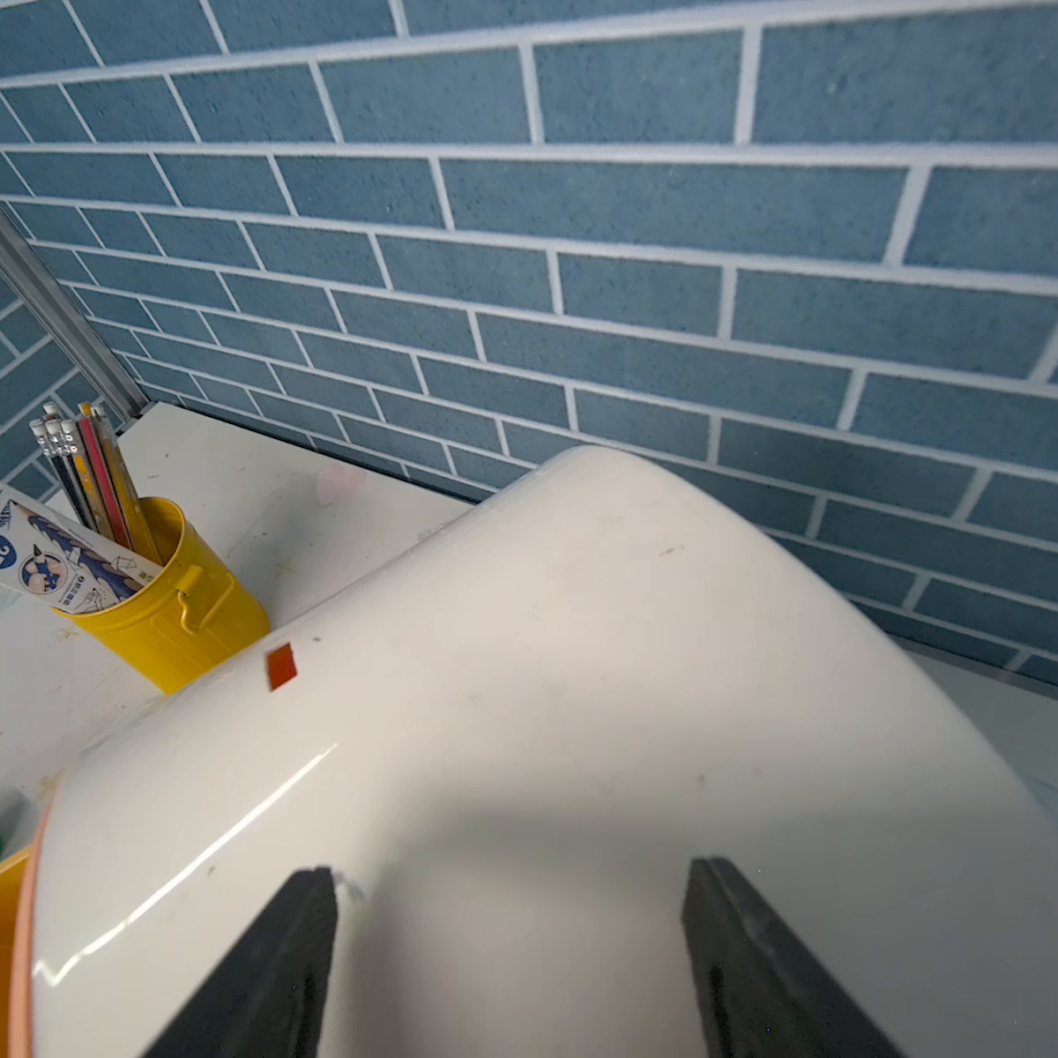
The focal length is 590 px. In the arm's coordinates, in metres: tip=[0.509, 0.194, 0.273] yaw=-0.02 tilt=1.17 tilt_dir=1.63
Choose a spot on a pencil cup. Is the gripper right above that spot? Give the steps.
Pencil cup: at (181, 623)
Where the gripper would land: (506, 899)
Gap right in the image ≈ -0.245 m
Gap up in the image ≈ 0.193 m
Image right, in the arm's axes = (cos(yaw), sin(yaw)) = (cos(-0.02), sin(-0.02)) = (1.000, -0.020)
Image up, in the arm's axes = (-sin(yaw), cos(yaw)) = (0.020, 1.000)
Move = gap right × image right + gap up × image up = -0.245 × (1.000, -0.020) + 0.193 × (0.020, 1.000) = (-0.241, 0.198) m
Target = tip + move = (0.509, 0.194) + (-0.241, 0.198) = (0.268, 0.392) m
Length of the move = √((-0.241)² + 0.198²) = 0.312 m
Lined up (within 0.02 m)? 0.312 ≥ 0.02, so no
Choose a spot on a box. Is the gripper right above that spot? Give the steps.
Box: at (34, 549)
Where the gripper would land: (506, 899)
Gap right in the image ≈ -0.294 m
Gap up in the image ≈ 0.198 m
Image right, in the arm's axes = (cos(yaw), sin(yaw)) = (cos(-0.02), sin(-0.02)) = (1.000, -0.020)
Image up, in the arm's axes = (-sin(yaw), cos(yaw)) = (0.020, 1.000)
Move = gap right × image right + gap up × image up = -0.294 × (1.000, -0.020) + 0.198 × (0.020, 1.000) = (-0.290, 0.204) m
Target = tip + move = (0.509, 0.194) + (-0.290, 0.204) = (0.219, 0.398) m
Length of the move = √((-0.290)² + 0.204²) = 0.355 m
Lined up (within 0.02 m)? 0.355 ≥ 0.02, so no
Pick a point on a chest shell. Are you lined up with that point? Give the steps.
Chest shell: at (556, 733)
Where the gripper would land: (506, 899)
Gap right in the image ≈ 0.010 m
Gap up in the image ≈ 0.027 m
Image right, in the arm's axes = (cos(yaw), sin(yaw)) = (cos(-0.02), sin(-0.02)) = (1.000, -0.020)
Image up, in the arm's axes = (-sin(yaw), cos(yaw)) = (0.020, 1.000)
Move = gap right × image right + gap up × image up = 0.010 × (1.000, -0.020) + 0.027 × (0.020, 1.000) = (0.011, 0.027) m
Target = tip + move = (0.509, 0.194) + (0.011, 0.027) = (0.520, 0.221) m
Length of the move = √(0.011² + 0.027²) = 0.029 m
Lined up (within 0.02 m)? 0.029 ≥ 0.02, so no
